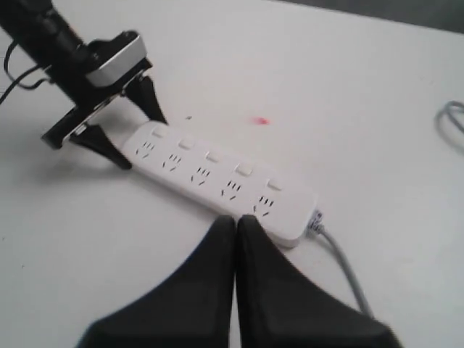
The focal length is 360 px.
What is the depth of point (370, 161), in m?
0.441
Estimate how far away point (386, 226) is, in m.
0.395
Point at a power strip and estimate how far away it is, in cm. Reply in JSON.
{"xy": [237, 188], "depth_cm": 39.8}
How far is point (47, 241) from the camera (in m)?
0.414
